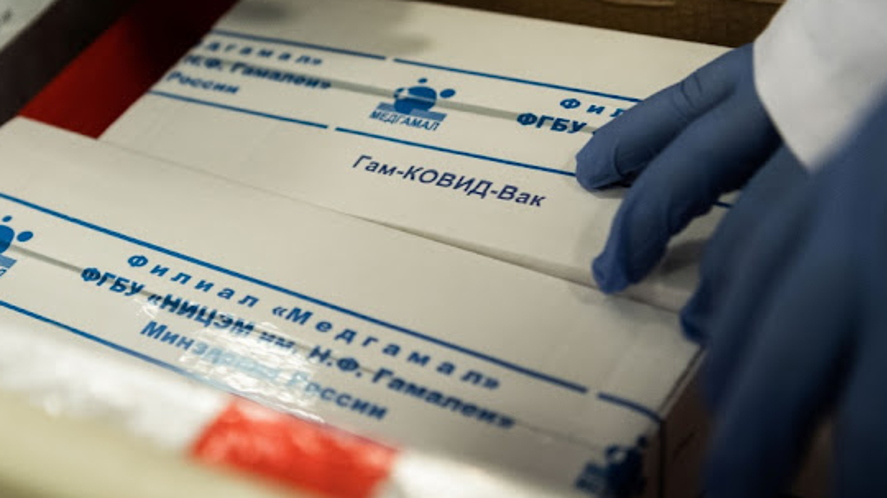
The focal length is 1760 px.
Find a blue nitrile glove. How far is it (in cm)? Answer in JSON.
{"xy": [675, 161], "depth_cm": 62.0}
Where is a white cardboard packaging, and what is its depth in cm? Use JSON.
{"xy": [304, 311], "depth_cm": 66.5}
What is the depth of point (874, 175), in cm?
47.3
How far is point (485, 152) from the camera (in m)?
0.721
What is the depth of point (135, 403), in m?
0.517
